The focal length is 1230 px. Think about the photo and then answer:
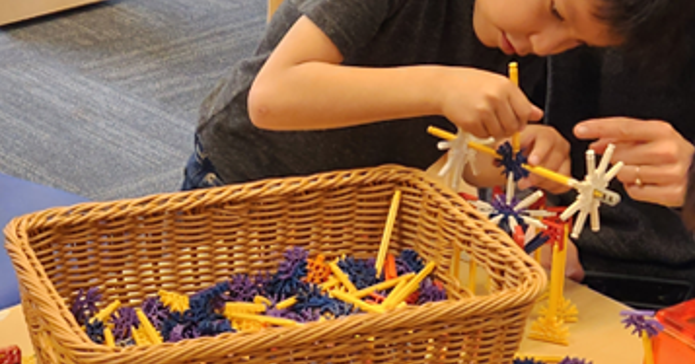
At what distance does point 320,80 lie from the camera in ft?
3.94

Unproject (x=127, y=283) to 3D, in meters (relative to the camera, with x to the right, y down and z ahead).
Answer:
(-0.20, 0.09, 1.12)

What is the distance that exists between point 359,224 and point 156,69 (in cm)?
219

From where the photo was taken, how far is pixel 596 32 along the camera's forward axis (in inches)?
45.0

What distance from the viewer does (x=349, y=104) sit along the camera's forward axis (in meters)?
1.20

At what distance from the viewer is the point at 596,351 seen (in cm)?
118

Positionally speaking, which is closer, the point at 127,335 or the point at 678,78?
the point at 127,335

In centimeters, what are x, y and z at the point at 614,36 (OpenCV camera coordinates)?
(24, -13, 115)

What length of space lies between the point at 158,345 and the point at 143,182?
1.90m

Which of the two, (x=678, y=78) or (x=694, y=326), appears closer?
(x=694, y=326)

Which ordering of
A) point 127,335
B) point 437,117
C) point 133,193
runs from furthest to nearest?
point 133,193
point 437,117
point 127,335

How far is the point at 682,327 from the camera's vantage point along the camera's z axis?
3.51 feet

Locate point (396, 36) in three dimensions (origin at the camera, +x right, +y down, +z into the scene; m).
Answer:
(0.05, -0.15, 1.31)

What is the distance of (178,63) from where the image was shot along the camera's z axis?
3.34m

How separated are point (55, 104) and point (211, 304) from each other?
2.11m

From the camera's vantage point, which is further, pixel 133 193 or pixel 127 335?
pixel 133 193

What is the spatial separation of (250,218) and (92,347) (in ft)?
1.05

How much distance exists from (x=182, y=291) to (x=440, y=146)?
0.28 m

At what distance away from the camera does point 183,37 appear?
3500 millimetres

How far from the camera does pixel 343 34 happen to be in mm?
1238

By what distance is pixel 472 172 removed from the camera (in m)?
1.27

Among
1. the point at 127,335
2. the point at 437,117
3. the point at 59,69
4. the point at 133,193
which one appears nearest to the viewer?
the point at 127,335

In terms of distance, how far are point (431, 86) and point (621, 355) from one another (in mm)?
304
